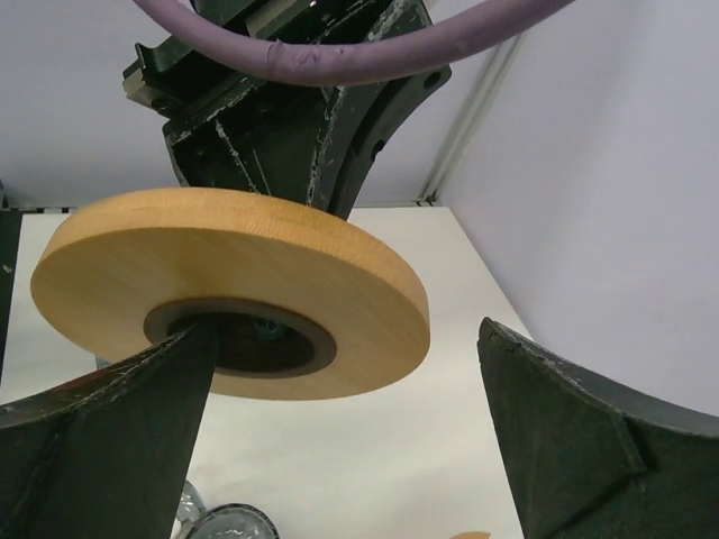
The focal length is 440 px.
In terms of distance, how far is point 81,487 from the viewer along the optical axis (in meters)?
0.074

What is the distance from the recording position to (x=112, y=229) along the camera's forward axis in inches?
3.82

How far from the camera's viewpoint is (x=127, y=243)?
0.328 feet

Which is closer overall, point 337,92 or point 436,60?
point 436,60

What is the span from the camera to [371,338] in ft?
0.428

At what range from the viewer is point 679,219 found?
51.4 centimetres

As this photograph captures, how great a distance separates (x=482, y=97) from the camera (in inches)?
30.11

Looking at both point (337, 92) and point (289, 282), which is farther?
point (337, 92)

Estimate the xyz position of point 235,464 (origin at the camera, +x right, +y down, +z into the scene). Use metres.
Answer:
(-0.131, 0.202, 0.462)

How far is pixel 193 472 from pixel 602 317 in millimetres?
555

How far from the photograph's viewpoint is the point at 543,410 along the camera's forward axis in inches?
3.92

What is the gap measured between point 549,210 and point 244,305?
65.5cm

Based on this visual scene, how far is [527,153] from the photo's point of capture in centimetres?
70.7

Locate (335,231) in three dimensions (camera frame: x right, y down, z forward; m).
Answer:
(-0.006, -0.010, 0.103)

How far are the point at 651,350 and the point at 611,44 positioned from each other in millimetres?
401

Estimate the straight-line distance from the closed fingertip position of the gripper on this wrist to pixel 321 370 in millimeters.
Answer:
16

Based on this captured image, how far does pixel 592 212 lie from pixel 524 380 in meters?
0.590

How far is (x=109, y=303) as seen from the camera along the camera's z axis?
0.406ft

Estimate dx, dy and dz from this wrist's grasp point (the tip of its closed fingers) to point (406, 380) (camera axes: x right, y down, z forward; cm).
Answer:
(6.7, 12.4, 44.5)

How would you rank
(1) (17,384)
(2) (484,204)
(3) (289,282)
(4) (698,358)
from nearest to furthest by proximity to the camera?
(3) (289,282)
(1) (17,384)
(4) (698,358)
(2) (484,204)

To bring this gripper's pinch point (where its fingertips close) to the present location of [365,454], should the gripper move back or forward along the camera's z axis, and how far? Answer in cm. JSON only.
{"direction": "forward", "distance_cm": 36.2}

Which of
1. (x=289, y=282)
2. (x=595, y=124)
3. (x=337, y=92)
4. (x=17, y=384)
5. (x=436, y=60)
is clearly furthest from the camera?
(x=595, y=124)

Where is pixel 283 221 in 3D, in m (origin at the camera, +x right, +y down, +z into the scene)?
(-0.017, -0.011, 0.098)

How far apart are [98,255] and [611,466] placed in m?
0.116

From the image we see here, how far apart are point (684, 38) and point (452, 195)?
17.55 inches

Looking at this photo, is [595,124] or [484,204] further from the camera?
[484,204]

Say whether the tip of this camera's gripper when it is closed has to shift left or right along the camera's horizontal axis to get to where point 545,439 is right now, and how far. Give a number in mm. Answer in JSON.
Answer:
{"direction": "right", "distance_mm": 46}
